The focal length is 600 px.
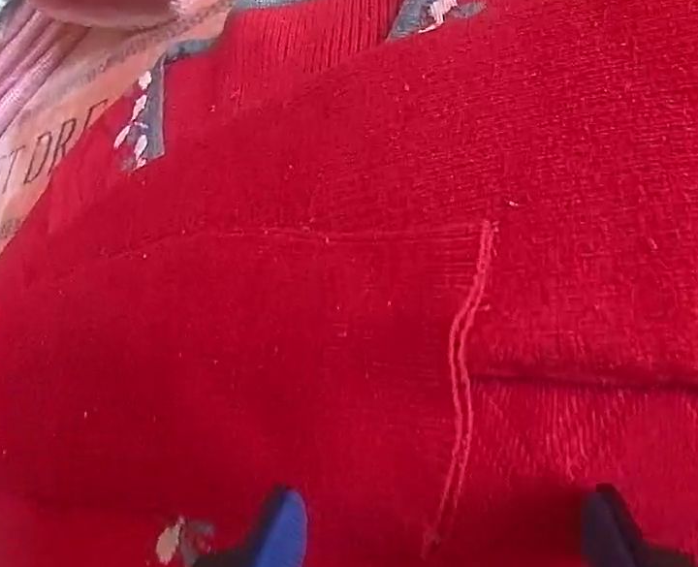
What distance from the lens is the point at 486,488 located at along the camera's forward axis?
0.404ft

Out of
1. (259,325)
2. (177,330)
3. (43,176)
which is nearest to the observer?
(259,325)

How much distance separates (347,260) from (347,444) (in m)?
0.048

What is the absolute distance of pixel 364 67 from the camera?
183 millimetres

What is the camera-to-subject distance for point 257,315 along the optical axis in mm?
169

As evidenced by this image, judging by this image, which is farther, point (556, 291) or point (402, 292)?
point (402, 292)

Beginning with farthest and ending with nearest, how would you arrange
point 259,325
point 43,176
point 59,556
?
point 43,176
point 59,556
point 259,325

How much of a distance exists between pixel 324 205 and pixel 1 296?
263mm

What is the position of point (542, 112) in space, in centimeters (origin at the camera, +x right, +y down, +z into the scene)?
(4.6, -4.3, 13.8)

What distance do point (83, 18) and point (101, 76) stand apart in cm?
4.3

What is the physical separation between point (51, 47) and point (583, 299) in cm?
49.0

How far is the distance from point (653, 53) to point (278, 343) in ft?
0.404

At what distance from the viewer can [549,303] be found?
4.84 inches

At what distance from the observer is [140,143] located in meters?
0.276

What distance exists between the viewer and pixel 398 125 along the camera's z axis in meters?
0.164

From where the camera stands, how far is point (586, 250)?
12.3 cm

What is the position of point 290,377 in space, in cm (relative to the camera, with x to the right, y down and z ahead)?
(-1.6, 2.4, 15.5)

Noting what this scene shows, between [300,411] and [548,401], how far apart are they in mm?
64

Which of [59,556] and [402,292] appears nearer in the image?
[402,292]

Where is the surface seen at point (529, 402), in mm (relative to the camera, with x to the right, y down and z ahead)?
(39, 26, 124)

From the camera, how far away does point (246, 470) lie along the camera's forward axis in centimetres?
15.9

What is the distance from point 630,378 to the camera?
0.359ft

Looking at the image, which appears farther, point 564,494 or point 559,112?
point 559,112
